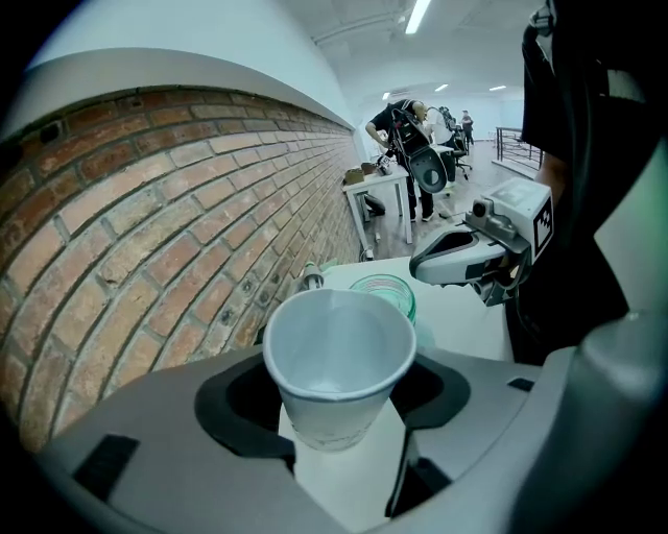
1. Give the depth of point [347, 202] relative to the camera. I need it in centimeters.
Roughly 149.3 centimeters.
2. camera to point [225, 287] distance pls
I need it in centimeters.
Roughly 32.1 centimeters.
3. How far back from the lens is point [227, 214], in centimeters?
Roughly 34.1 centimeters.
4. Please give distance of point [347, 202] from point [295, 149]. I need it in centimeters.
Roughly 86.8 centimeters.
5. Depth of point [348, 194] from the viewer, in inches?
Roughly 56.4 inches.
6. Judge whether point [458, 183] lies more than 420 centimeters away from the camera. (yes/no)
No.
